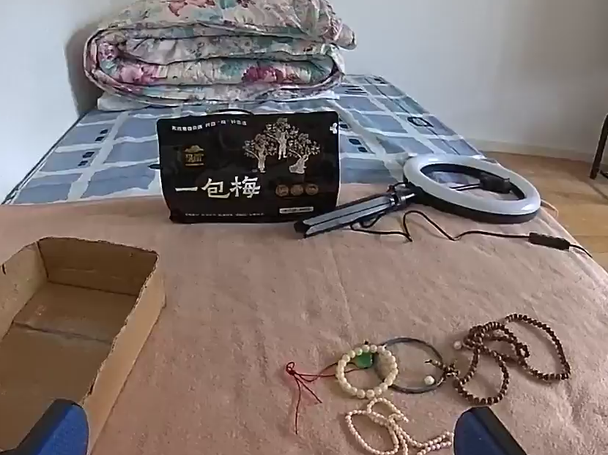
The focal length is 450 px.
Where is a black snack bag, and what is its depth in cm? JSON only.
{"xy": [229, 166], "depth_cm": 58.3}
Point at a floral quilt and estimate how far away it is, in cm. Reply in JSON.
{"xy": [254, 44], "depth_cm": 111.5}
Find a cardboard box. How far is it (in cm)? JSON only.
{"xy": [58, 324], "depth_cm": 44.3}
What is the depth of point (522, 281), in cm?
52.0
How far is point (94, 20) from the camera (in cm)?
122.8
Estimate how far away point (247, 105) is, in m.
1.17
